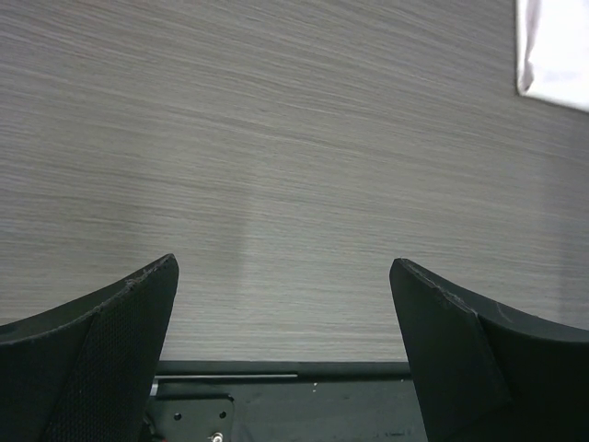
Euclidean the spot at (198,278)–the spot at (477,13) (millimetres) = 464
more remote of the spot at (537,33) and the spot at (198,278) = spot at (537,33)
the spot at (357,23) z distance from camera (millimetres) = 394
